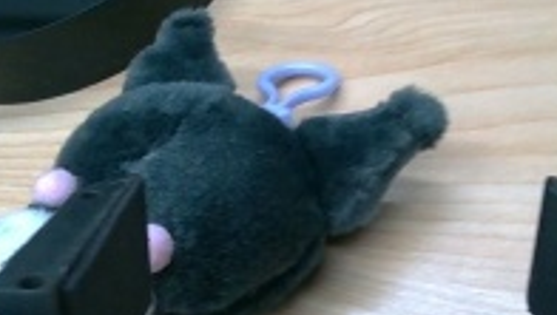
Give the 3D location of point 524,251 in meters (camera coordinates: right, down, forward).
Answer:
(0.062, 0.024, 0.153)

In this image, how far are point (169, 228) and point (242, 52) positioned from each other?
122 mm

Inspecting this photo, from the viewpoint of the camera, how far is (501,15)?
21.7 centimetres

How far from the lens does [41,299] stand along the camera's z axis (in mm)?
65

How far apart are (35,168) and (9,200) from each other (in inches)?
0.58

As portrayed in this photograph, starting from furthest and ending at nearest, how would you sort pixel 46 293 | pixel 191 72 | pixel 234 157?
pixel 191 72 → pixel 234 157 → pixel 46 293

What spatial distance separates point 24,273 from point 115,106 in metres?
0.089

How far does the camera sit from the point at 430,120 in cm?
15.3

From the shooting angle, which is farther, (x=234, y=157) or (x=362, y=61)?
(x=362, y=61)

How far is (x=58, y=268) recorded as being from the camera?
0.228ft

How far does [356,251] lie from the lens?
16.6 cm

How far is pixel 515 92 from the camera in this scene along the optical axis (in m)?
0.190

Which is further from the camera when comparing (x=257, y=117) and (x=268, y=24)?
(x=268, y=24)

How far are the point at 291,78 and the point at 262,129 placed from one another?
0.079 metres

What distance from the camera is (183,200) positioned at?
138mm

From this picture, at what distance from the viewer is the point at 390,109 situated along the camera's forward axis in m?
0.156

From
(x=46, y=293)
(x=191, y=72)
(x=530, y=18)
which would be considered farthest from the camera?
(x=530, y=18)

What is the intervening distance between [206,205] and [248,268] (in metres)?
0.018

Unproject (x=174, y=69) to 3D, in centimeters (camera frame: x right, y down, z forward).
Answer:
(-2.9, -2.4, 17.5)

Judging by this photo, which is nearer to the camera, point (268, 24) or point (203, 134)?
point (203, 134)

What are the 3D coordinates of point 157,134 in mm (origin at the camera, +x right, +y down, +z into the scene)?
(-28, -5, 145)

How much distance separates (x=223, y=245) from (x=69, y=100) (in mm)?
137

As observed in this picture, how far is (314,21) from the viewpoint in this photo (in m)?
0.242
